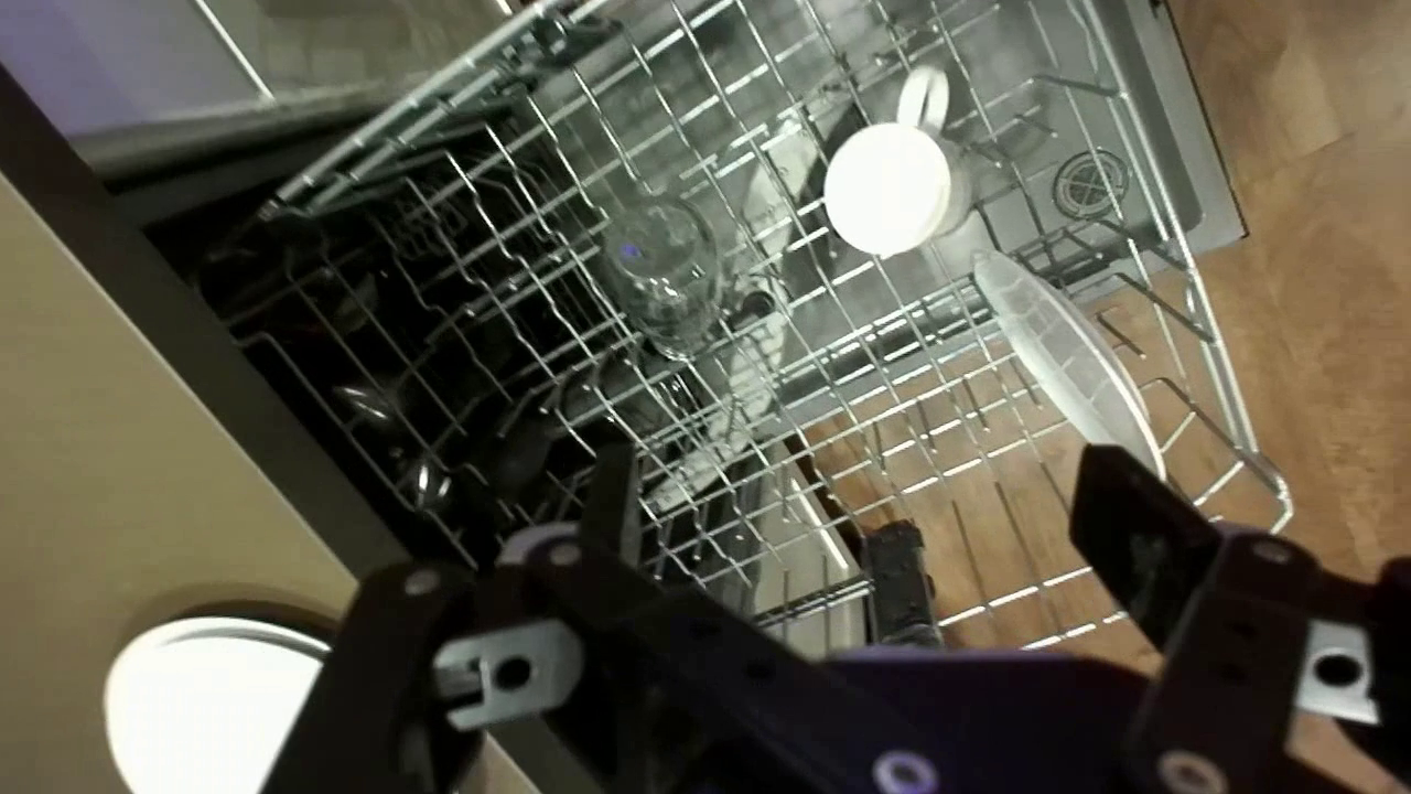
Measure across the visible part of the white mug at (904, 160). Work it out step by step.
Real size ≈ 8.6 cm
Edges: (824, 179), (957, 148)
Size in pixels = sqrt((957 - 824)^2 + (179 - 148)^2) = 137 px
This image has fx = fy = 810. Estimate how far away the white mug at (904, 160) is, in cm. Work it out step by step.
Distance = focal length * real size / size in pixels = 810 * 8.6 / 137 = 50.8 cm
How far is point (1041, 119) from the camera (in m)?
0.578
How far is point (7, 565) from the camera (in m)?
0.437
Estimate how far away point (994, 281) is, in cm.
52.4
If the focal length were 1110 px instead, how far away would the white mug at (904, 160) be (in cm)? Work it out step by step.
Distance = focal length * real size / size in pixels = 1110 * 8.6 / 137 = 69.7 cm
